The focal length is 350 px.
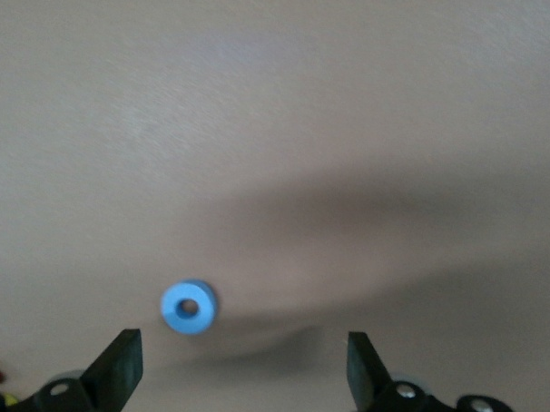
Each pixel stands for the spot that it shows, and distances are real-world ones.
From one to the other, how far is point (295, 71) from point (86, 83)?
97 millimetres

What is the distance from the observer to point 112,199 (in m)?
0.169

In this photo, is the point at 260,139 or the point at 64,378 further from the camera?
the point at 260,139

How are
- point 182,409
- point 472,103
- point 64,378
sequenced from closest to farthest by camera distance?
point 64,378, point 472,103, point 182,409

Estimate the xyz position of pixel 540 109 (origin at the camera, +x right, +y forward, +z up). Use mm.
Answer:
(116, 154, 42)

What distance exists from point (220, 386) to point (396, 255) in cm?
11.1

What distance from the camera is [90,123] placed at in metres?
0.165

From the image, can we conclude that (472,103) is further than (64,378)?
Yes

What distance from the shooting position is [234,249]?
0.555 feet

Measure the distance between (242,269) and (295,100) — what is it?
83mm

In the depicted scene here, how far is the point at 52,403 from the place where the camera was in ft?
0.312

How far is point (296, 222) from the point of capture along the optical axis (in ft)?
0.545

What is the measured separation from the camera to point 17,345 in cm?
18.1

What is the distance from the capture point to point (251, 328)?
0.570 ft

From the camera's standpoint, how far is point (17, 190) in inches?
6.71

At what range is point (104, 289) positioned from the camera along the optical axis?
17.5cm

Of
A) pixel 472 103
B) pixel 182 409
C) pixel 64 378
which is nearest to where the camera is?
pixel 64 378

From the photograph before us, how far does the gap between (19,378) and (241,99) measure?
18.8cm

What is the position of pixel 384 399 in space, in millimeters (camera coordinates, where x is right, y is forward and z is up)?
(32, 100, -56)

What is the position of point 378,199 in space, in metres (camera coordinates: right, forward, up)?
(0.048, 0.163, 0.003)

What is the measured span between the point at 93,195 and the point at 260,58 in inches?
4.05

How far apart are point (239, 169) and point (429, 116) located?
0.089 metres
